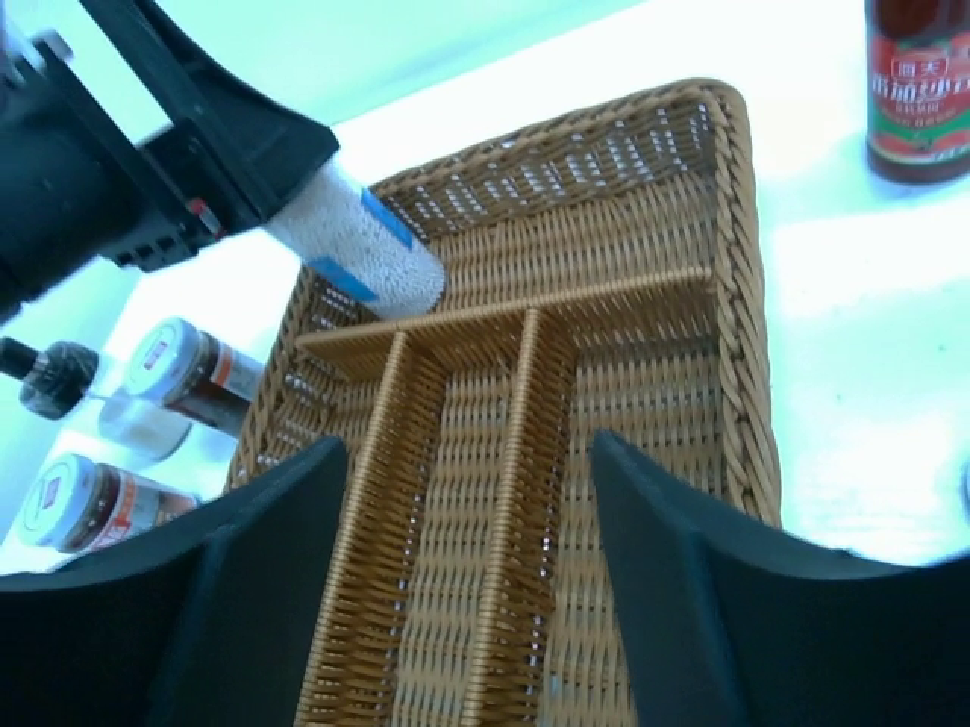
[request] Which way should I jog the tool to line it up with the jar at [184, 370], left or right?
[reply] Relative to my fingers, the jar at [184, 370] is on my left.
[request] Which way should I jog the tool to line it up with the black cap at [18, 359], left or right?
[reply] Relative to my fingers, the black cap at [18, 359] is on my left.
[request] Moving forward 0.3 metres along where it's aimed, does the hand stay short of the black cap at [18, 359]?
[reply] no
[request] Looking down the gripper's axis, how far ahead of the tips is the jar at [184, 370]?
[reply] Along where the gripper points, the separation between its tips and the jar at [184, 370] is 170 millimetres.
